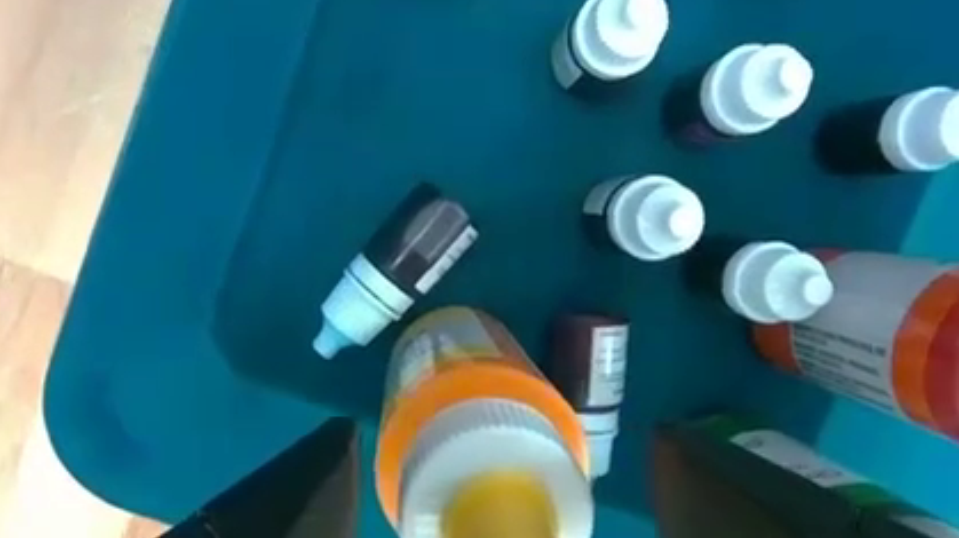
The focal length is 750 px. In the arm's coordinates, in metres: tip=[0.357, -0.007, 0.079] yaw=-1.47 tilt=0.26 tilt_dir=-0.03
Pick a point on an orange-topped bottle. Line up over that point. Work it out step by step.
Orange-topped bottle: at (486, 465)
Where the gripper would land: (519, 459)
Gap right in the picture ≈ -0.006 m
Gap up in the picture ≈ 0.003 m
Picture right, in the arm's axes = (cos(yaw), sin(yaw)) = (cos(-1.47), sin(-1.47)) = (0.101, -0.995)
Picture up, in the arm's axes = (-sin(yaw), cos(yaw)) = (0.995, 0.101)
Move = gap right * picture right + gap up * picture up = -0.006 * (0.101, -0.995) + 0.003 * (0.995, 0.101) = (0.002, 0.006) m
Goal = tip + move = (0.357, -0.007) + (0.002, 0.006) = (0.359, -0.001) m
Distance to move = sqrt(0.002^2 + 0.006^2) = 0.006 m
Lined up already (within 0.02 m)? 0.006 < 0.02, so yes
